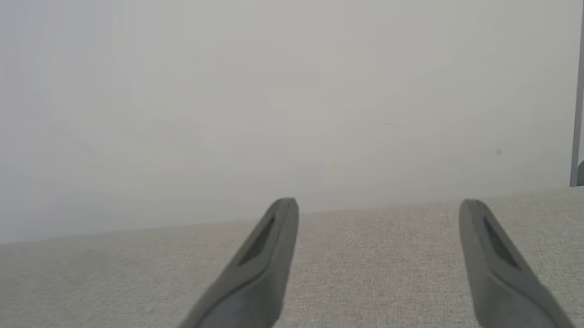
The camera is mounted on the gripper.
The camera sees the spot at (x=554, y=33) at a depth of 18 inches.
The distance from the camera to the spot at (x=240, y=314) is 3 inches.
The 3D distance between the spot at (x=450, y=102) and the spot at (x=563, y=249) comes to 11 inches.
